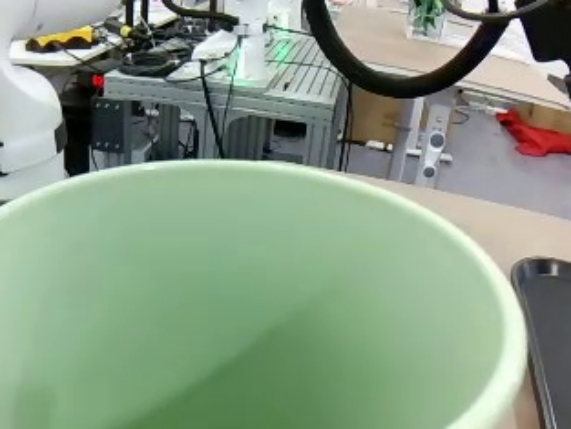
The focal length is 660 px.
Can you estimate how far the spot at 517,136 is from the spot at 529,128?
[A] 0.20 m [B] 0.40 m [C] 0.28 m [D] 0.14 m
[D]
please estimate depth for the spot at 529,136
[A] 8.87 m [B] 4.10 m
[B]
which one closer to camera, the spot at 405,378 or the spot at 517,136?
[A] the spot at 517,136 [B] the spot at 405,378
[B]
